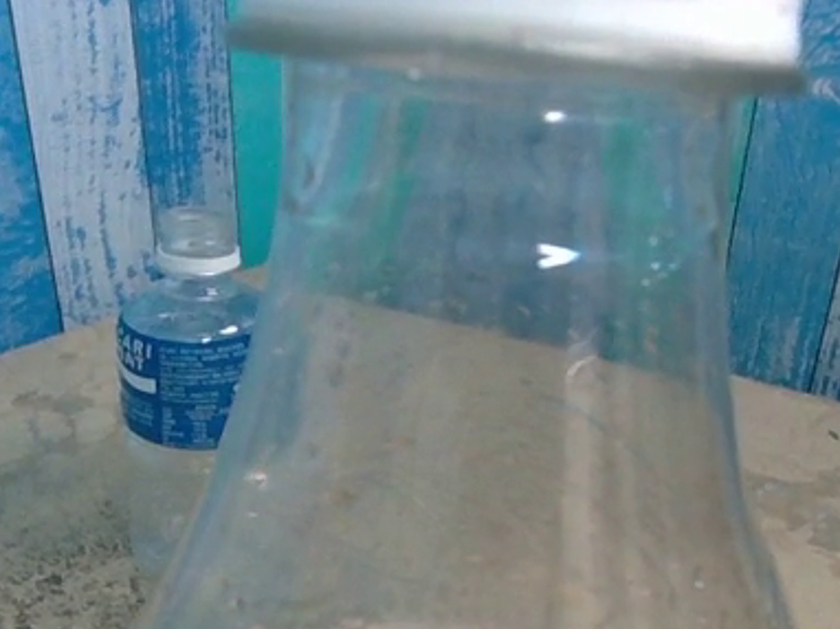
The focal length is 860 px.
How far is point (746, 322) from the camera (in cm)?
67.8
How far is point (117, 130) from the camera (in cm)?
63.3
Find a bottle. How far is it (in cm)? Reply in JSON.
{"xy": [183, 330], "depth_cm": 32.2}
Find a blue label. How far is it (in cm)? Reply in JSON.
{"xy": [179, 383], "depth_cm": 32.3}
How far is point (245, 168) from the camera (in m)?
0.758
